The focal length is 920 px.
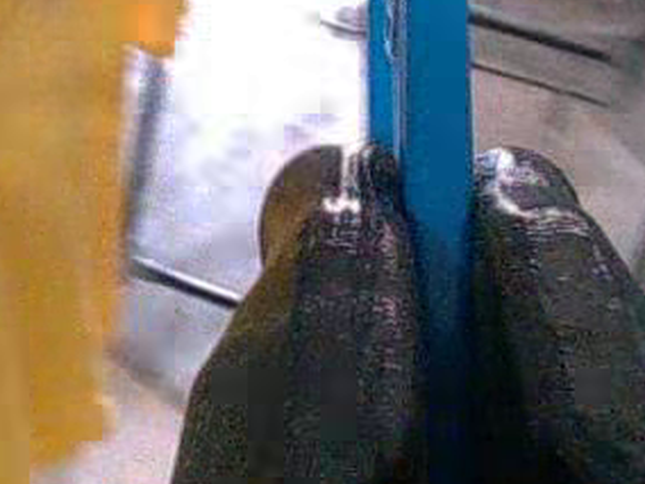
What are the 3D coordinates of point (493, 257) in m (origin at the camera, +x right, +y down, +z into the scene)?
(0.014, 0.001, 0.075)

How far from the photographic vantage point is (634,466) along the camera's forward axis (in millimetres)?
60

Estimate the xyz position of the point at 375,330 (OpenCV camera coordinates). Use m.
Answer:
(0.004, 0.006, 0.067)

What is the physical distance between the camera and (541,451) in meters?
0.06

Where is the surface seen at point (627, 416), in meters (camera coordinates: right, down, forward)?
(0.020, 0.011, 0.062)

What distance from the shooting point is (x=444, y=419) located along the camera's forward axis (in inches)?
2.92

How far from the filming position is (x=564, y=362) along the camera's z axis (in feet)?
0.22

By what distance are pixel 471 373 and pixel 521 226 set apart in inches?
0.49

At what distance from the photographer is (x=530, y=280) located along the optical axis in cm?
7.1

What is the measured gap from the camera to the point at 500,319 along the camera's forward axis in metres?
0.07

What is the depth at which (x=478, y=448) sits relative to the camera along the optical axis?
0.07m

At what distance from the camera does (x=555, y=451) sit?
0.203 feet

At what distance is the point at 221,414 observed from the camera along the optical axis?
0.06 metres
